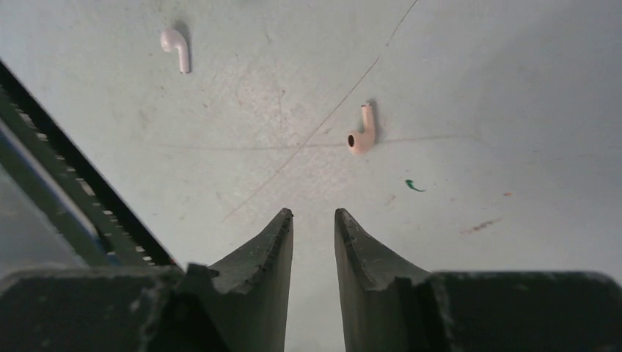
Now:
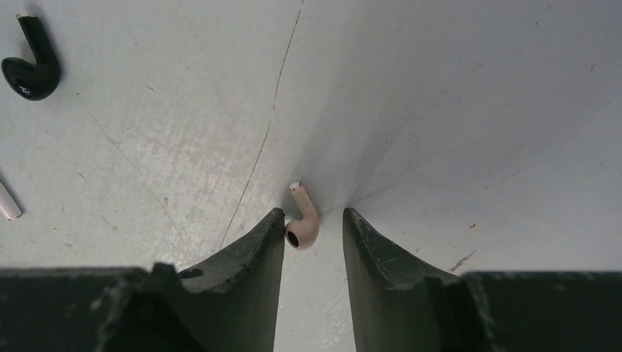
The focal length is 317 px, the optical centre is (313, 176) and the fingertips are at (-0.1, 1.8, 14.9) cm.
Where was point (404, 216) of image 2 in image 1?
[452, 165]
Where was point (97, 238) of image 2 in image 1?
[225, 107]
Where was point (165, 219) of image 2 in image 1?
[276, 107]
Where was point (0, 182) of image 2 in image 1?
[188, 44]
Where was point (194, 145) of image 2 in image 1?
[320, 56]
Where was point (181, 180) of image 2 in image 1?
[300, 81]
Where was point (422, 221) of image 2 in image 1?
[465, 175]
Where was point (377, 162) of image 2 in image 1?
[446, 111]
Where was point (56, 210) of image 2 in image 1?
[210, 76]
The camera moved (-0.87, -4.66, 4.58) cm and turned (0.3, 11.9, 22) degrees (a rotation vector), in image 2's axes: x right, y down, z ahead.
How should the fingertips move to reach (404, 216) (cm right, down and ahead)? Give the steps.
In image 1: (452, 165)
Lens distortion: small
With the camera's turn undone = (452, 165) rotated by (-0.3, -11.9, -22) degrees = (368, 131)
Shift in y = 131 - 216 = -85 px
Pixels from centre = 131 - 176 = -45 px
Depth = (focal length * move down - pixels from centre * move ahead) / shift = (317 * (-4.66) - (-45) * 4.58) / (-85) = (-1477.22 - (-206.1)) / (-85) = -1271.12 / (-85) = 15.0 cm
Right of the camera = (x - centre x) * depth / focal length = (404 - 313) * 15.0 / 317 = 4.3 cm
Down from the camera = (y - centre y) * depth / focal length = (216 - 176) * 15.0 / 317 = 1.9 cm
From the fingertips = (right, down, depth) - fingertips = (4.3, 1.9, 15.0) - (-0.1, 1.8, 14.9) = (4.4, 0.1, 0.1) cm
Is that point where the fingertips would close? maybe
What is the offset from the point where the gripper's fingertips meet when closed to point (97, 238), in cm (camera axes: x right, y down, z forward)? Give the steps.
In image 1: (225, 107)
Lens distortion: small
With the camera's turn undone = (225, 107) rotated by (-0.3, -11.9, -22) degrees = (128, 157)
Shift in y = 157 - 238 = -81 px
Pixels from centre = 157 - 176 = -19 px
Depth = (focal length * move down - pixels from centre * move ahead) / shift = (317 * (-4.66) - (-19) * 4.58) / (-81) = (-1477.22 - (-87.02)) / (-81) = -1390.2 / (-81) = 17.2 cm
Right of the camera: about -11.9 cm
Down from the camera: about 3.4 cm
From the fingertips = (right, down, depth) - fingertips = (-11.9, 3.4, 17.2) - (-0.1, 1.8, 14.9) = (-11.8, 1.6, 2.3) cm
Is that point where the fingertips would close? no
